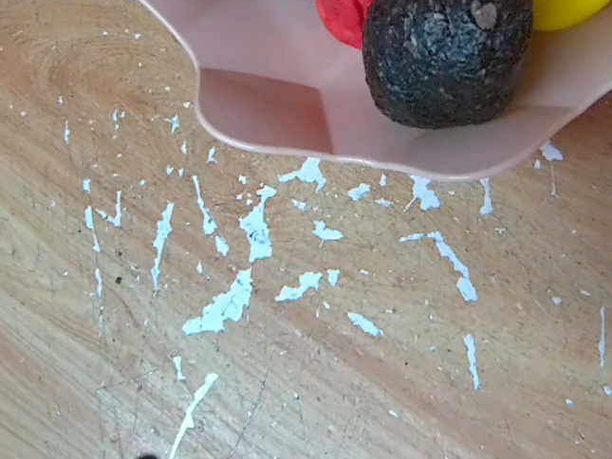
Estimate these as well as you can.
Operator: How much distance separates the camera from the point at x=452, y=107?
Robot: That's 20.3 centimetres.
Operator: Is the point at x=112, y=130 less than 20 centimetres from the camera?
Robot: no
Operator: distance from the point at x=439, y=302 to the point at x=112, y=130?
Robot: Somewhere around 18.7 centimetres.
